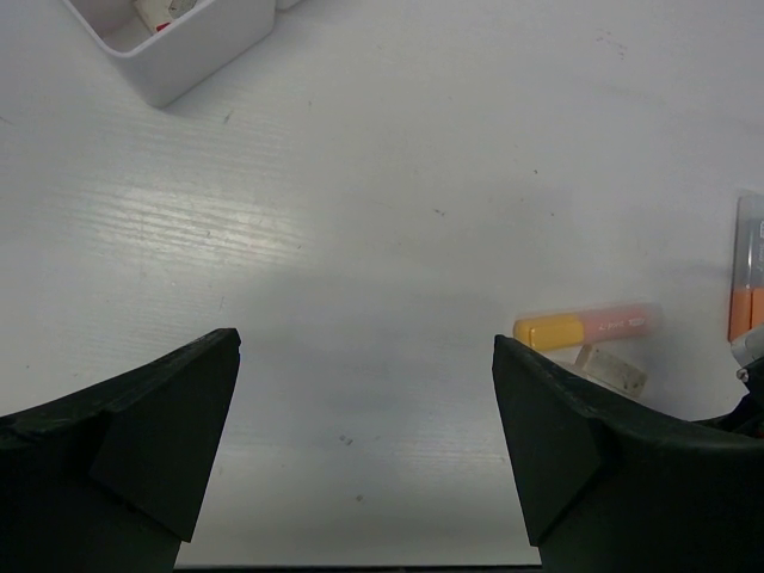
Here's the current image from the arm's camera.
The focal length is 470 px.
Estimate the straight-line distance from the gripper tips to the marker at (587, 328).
0.232 meters.
